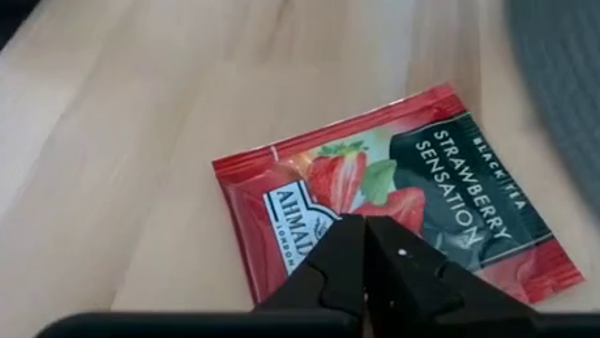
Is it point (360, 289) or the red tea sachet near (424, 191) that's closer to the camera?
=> Point (360, 289), it seems.
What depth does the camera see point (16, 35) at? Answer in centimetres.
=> The depth is 13.4 cm.
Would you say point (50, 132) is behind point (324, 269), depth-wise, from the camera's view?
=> Yes.
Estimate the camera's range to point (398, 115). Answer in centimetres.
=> About 10.1 cm from the camera.
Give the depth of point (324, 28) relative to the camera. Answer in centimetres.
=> It's 11.7 cm away.
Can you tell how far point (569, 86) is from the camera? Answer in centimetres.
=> 10.3 cm.
